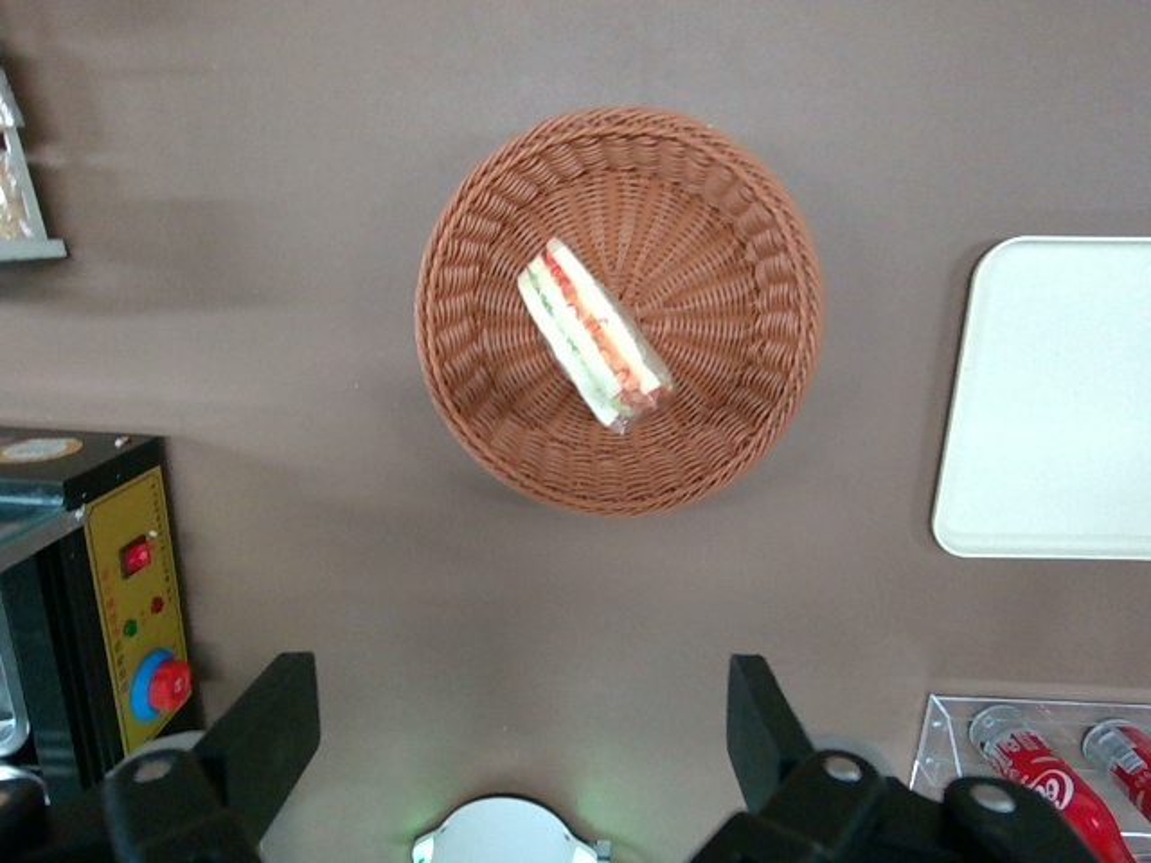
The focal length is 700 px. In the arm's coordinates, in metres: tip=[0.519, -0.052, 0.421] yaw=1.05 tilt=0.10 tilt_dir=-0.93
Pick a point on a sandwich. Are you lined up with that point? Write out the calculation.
Sandwich: at (594, 337)
Spot straight below the gripper: (583, 372)
Gap right in the picture ~ 0.011 m
Gap up in the picture ~ 0.039 m
Picture right, in the arm's axes = (cos(yaw), sin(yaw)) = (cos(1.05), sin(1.05)) = (0.498, 0.867)
Picture up, in the arm's axes = (-sin(yaw), cos(yaw)) = (-0.867, 0.498)
Move = gap right * picture right + gap up * picture up = 0.011 * (0.498, 0.867) + 0.039 * (-0.867, 0.498) = (-0.028, 0.029) m
Goal = tip + move = (0.519, -0.052) + (-0.028, 0.029) = (0.491, -0.023) m
Distance to move = sqrt((-0.028)**2 + 0.029**2) = 0.040 m
Lined up (within 0.02 m)? 0.040 >= 0.02, so no
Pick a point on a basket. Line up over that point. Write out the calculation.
Basket: at (738, 214)
Spot straight below the gripper: (583, 372)
Gap right in the picture ~ 0.115 m
Gap up in the picture ~ 0.120 m
Picture right, in the arm's axes = (cos(yaw), sin(yaw)) = (cos(1.05), sin(1.05)) = (0.498, 0.867)
Picture up, in the arm's axes = (-sin(yaw), cos(yaw)) = (-0.867, 0.498)
Move = gap right * picture right + gap up * picture up = 0.115 * (0.498, 0.867) + 0.120 * (-0.867, 0.498) = (-0.047, 0.159) m
Goal = tip + move = (0.519, -0.052) + (-0.047, 0.159) = (0.472, 0.107) m
Distance to move = sqrt((-0.047)**2 + 0.159**2) = 0.166 m
Lined up before the move (within 0.02 m)? 0.166 >= 0.02, so no
